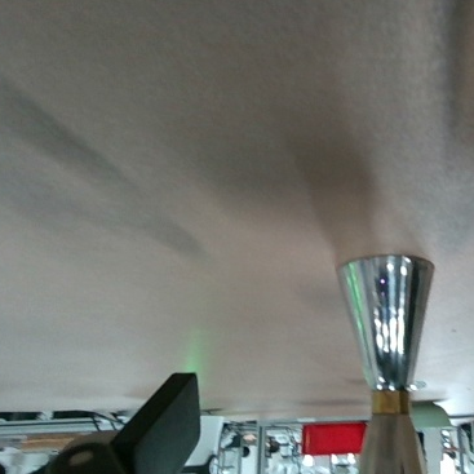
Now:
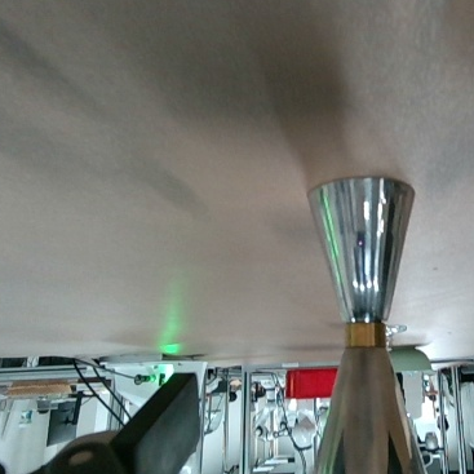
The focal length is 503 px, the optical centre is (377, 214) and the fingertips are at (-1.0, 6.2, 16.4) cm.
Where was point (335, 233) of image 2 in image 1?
[362, 306]
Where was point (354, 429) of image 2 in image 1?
out of view
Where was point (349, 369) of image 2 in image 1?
[376, 435]
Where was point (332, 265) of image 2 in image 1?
[359, 335]
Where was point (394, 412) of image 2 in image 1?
out of view
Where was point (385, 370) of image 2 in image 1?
[409, 435]
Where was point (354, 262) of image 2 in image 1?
[380, 333]
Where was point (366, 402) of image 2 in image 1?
[391, 467]
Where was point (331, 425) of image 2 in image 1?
out of view
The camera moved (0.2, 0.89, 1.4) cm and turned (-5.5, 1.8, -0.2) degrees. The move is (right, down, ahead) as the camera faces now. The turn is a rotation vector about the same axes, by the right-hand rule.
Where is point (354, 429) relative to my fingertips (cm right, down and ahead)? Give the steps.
Match in image 1: out of view, so can't triangulate
Depth ≈ 15.1 cm
Right of the camera = (x − centre x) × depth / focal length = (354 − 377) × 15.1 / 503 = -0.7 cm
Down from the camera = (y − centre y) × depth / focal length = (429 − 214) × 15.1 / 503 = 6.5 cm
Offset = (right, down, depth) − fingertips = (-0.7, 6.5, 15.1) − (-1.0, 6.2, 16.4) = (0.3, 0.3, -1.3) cm
Would closing now pinch that exact spot? yes
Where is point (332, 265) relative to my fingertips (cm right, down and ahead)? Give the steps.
Match in image 1: (359, 335)
Lens distortion: small
Without the rotation = (359, 335) rotated by (5.5, -1.8, 0.2) degrees = (343, 285)
Parallax in y = 285 − 265 = 20 px
Pixels from centre = 285 − 214 = 71 px
Depth = (focal length × move down − pixels from centre × move ahead) / parallax = (503 × 0.89 − 71 × 1.4) / 20 = (447.67 − 99.4) / 20 = 348.27 / 20 = 17.4 cm
Right of the camera = (x − centre x) × depth / focal length = (332 − 377) × 17.4 / 503 = -1.6 cm
Down from the camera = (y − centre y) × depth / focal length = (265 − 214) × 17.4 / 503 = 1.8 cm
Offset = (right, down, depth) − fingertips = (-1.6, 1.8, 17.4) − (-1.0, 6.2, 16.4) = (-0.6, -4.4, 1.0) cm
Would closing now pinch that exact spot? no
